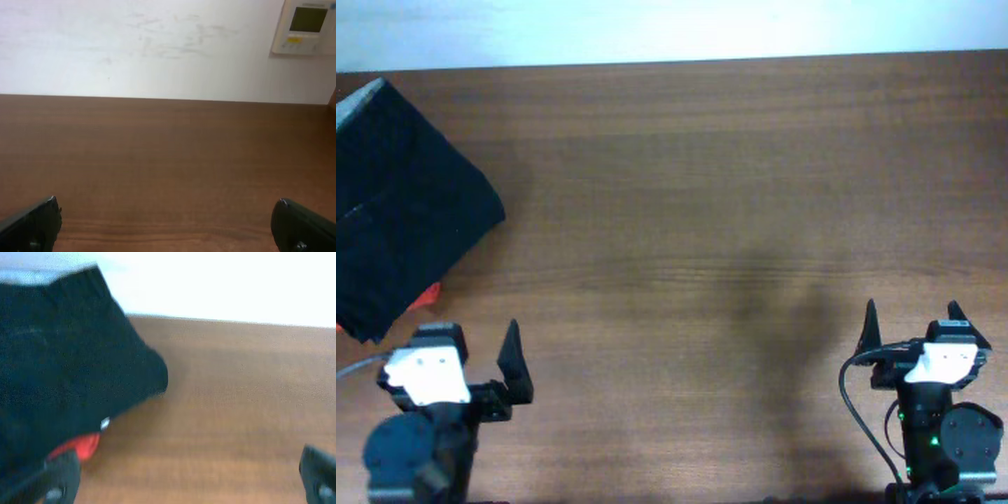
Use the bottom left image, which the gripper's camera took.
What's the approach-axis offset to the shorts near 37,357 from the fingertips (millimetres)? About 155 mm
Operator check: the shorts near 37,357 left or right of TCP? Left
